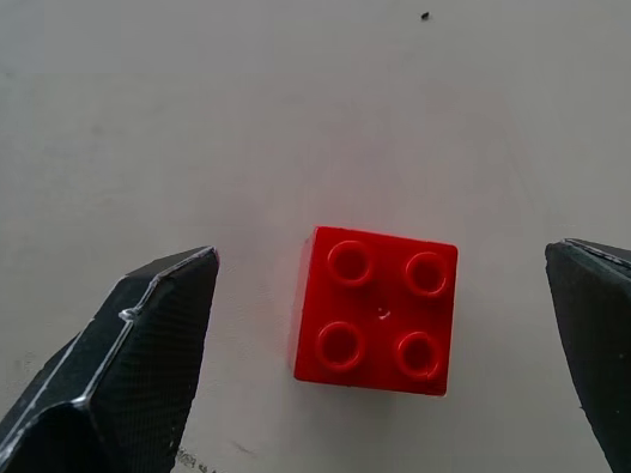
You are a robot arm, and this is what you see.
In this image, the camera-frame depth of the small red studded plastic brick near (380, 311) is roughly 10.4 centimetres.
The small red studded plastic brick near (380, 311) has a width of 3.4 centimetres.
